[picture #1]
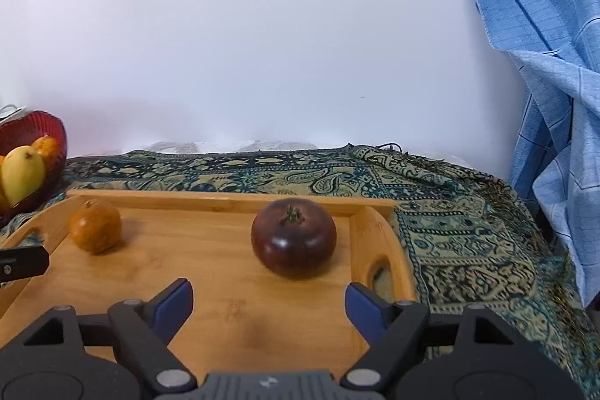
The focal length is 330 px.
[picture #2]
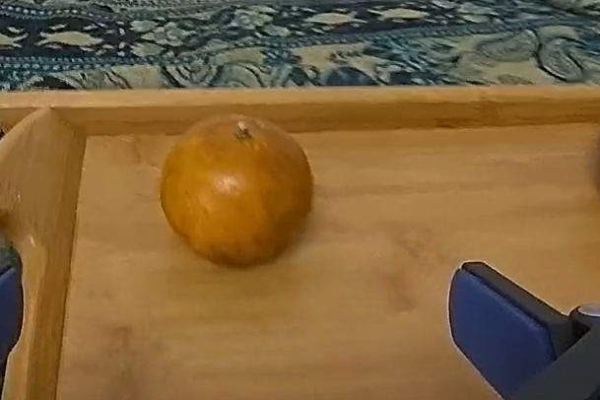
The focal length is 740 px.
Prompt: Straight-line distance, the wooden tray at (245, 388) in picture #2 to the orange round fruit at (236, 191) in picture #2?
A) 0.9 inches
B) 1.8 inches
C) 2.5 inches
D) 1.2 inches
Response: C) 2.5 inches

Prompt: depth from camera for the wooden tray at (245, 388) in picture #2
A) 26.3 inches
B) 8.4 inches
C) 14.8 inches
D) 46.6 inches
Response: B) 8.4 inches

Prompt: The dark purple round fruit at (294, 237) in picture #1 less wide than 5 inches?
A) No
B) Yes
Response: B) Yes

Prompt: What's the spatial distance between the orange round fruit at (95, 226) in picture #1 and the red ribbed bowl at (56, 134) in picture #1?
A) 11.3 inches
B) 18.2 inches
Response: A) 11.3 inches

